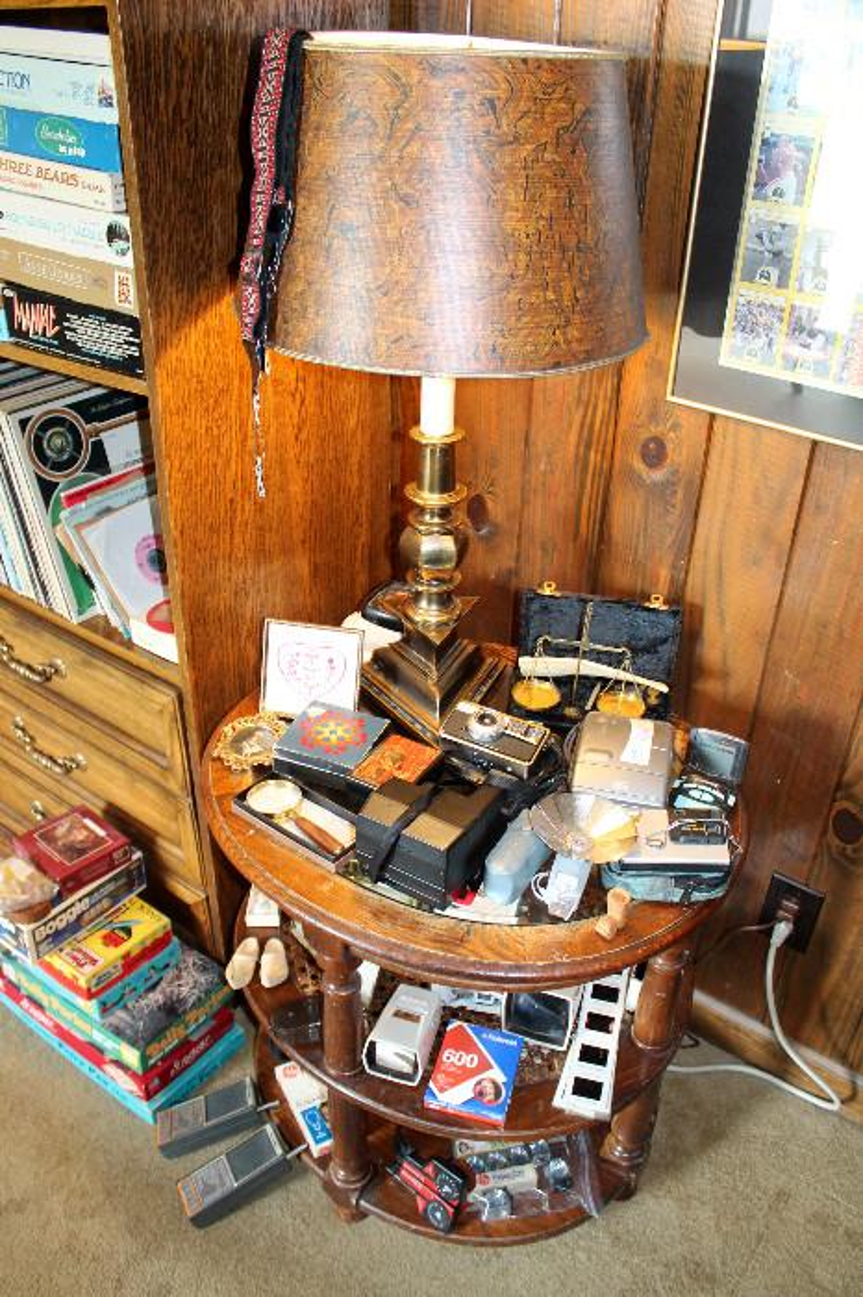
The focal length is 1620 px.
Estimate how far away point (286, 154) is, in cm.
163.4
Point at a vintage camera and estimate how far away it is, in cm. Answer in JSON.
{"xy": [493, 738], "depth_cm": 188.1}
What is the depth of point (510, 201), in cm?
155.8
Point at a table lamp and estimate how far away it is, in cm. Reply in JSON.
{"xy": [454, 271], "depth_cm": 157.0}
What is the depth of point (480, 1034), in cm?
195.8
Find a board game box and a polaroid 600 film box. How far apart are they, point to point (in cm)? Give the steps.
Board game box: pixel (110, 949), depth ≈ 217.0 cm
Polaroid 600 film box: pixel (475, 1073), depth ≈ 190.7 cm
Difference in the image plane ≈ 49.1 cm
Depth difference = 217.0 - 190.7 = 26.3 cm
Total distance = sqrt(difference in the image plane^2 + depth difference^2) = sqrt(49.1^2 + 26.3^2) = 55.7 cm
